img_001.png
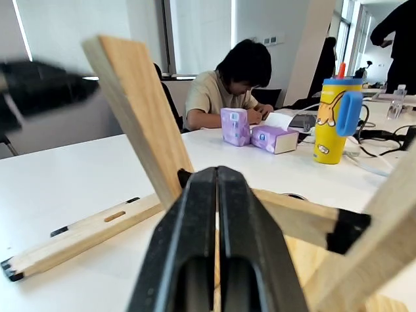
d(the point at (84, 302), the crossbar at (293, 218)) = 235 mm
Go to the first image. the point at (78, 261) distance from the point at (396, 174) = 332 mm
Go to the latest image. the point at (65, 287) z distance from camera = 220 mm
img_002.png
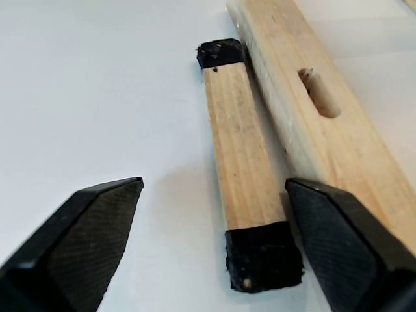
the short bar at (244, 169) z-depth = 94 mm
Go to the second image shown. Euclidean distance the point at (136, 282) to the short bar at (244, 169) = 70 mm
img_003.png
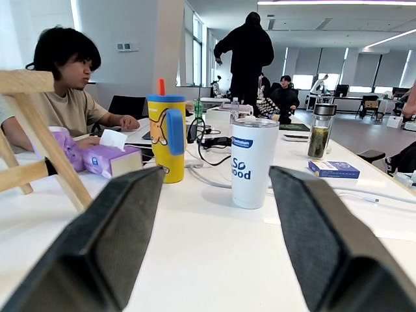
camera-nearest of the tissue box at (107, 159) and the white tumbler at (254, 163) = the white tumbler
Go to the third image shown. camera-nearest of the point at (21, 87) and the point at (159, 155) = the point at (21, 87)
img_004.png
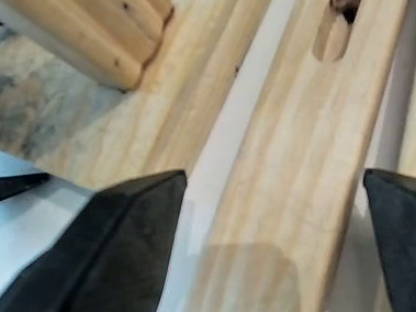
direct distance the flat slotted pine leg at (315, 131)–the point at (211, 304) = 63 mm
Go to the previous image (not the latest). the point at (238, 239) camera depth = 311 mm
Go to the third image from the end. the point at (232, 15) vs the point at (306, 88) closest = the point at (306, 88)
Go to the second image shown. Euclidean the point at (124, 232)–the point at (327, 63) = 131 mm
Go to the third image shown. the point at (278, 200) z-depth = 91 mm
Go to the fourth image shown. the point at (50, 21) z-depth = 105 mm
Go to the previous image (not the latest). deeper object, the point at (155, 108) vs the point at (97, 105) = the point at (97, 105)
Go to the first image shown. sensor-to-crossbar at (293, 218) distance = 111 mm
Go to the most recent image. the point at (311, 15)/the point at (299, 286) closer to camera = the point at (299, 286)
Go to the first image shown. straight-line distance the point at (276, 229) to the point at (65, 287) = 272 mm
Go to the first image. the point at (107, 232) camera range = 285 mm
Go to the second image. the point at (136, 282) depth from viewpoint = 86 mm
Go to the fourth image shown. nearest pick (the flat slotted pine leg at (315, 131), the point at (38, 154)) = the flat slotted pine leg at (315, 131)
